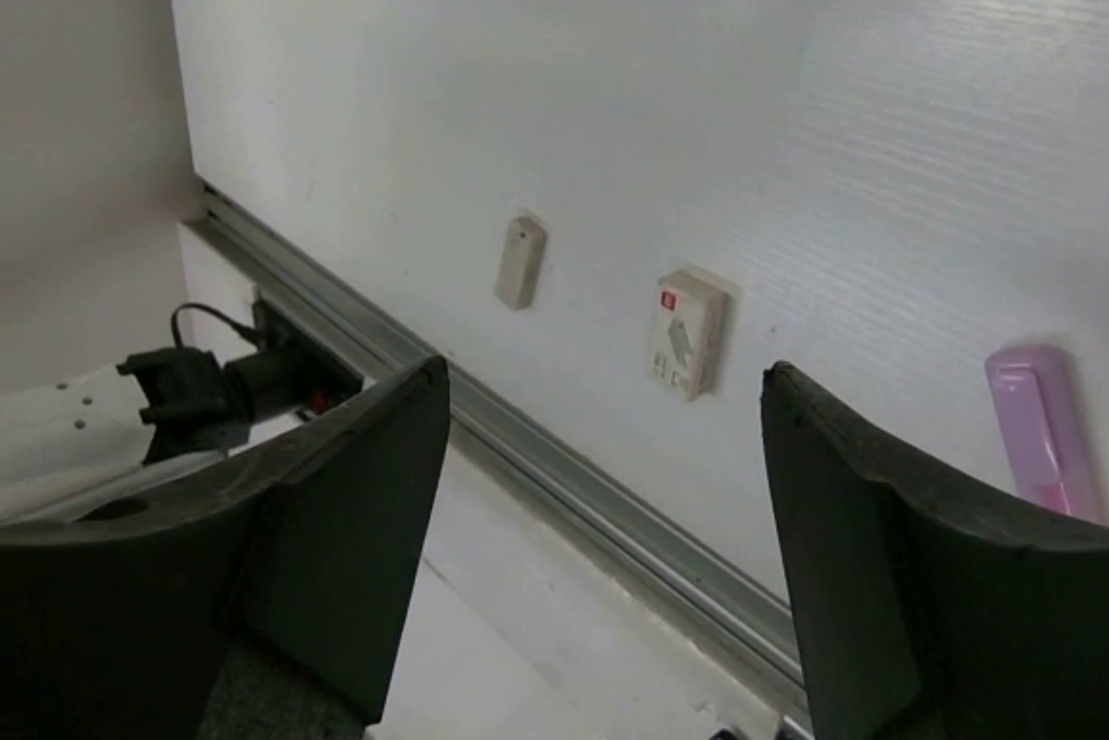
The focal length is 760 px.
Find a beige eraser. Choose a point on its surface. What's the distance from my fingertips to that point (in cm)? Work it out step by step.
Where the fingertips would meet: at (602, 376), depth ≈ 14.9 cm
Beige eraser: at (527, 237), depth ≈ 42.0 cm
Ahead = object depth − fingertip depth = 42.0 − 14.9 = 27.1 cm
Right of the fingertips ≈ -5.2 cm
Down from the fingertips ≈ -4.2 cm
Total distance = √(ahead² + right² + down²) = √(27.1² + (-5.2)² + (-4.2)²) = 27.9 cm
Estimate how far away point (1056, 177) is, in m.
0.242
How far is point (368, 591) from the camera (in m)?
0.105
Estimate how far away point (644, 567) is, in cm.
44.5
